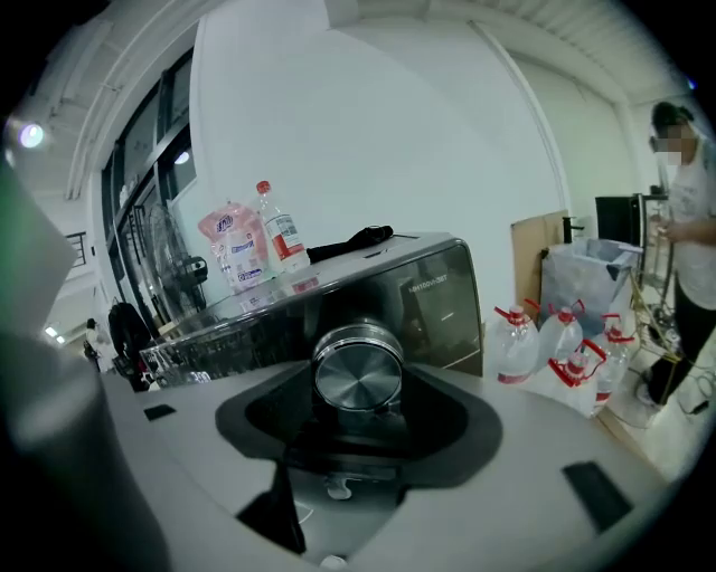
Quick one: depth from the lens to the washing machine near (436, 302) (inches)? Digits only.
4

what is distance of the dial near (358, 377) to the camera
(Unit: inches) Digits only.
4

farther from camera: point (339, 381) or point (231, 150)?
point (231, 150)

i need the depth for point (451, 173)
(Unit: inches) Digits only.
28

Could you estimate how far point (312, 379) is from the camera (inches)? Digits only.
4

